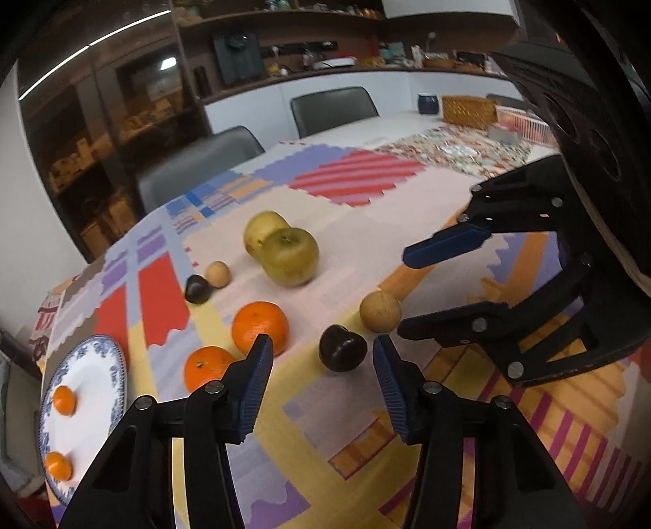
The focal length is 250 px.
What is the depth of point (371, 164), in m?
0.40
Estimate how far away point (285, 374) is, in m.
0.16
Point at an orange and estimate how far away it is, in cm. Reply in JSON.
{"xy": [256, 318], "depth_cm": 15.6}
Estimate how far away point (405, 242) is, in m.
0.23
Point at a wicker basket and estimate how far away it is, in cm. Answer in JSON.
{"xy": [468, 111], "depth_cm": 54.3}
